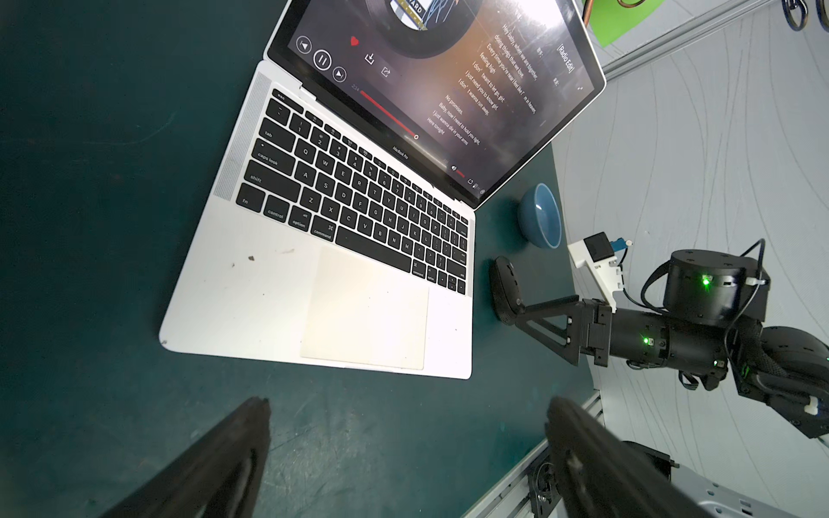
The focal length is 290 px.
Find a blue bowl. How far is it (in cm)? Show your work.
Position in the image: (533, 218)
Opposite edges: (534, 187), (544, 248)
Apparent size = sqrt((544 - 534)^2 + (248 - 187)^2) = 62 px
Actual size ≈ 10.4 cm
Depth = focal length * actual size / apparent size = 290 * 10.4 / 62 = 48.6 cm
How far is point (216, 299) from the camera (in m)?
0.187
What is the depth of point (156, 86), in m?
0.184
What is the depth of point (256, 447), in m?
0.089
